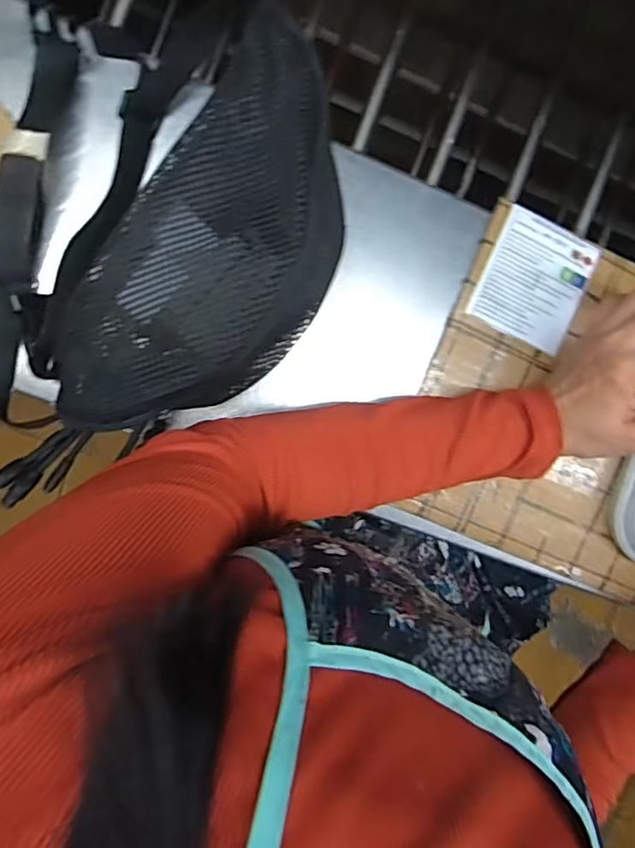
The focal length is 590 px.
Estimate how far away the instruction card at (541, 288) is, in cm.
42.4
